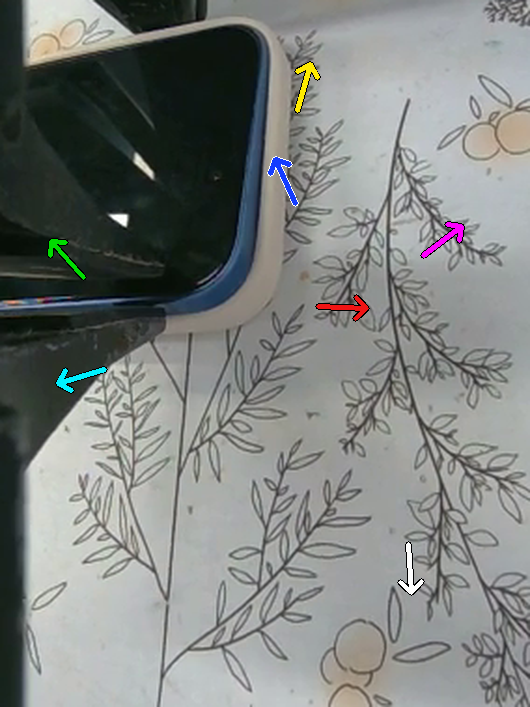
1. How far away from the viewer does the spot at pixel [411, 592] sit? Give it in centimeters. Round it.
About 13 cm.
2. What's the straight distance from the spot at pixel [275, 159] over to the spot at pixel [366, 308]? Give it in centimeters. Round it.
About 4 cm.
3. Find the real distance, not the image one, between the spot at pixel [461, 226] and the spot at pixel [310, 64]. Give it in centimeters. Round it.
About 6 cm.
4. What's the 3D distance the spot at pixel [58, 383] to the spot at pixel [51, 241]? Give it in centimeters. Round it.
About 2 cm.
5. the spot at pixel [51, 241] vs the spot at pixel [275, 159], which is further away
The spot at pixel [275, 159].
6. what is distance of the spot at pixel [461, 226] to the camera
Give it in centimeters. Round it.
About 15 cm.
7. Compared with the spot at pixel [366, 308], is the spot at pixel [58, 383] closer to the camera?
Yes.
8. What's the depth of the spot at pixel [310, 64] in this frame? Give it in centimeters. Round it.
About 17 cm.
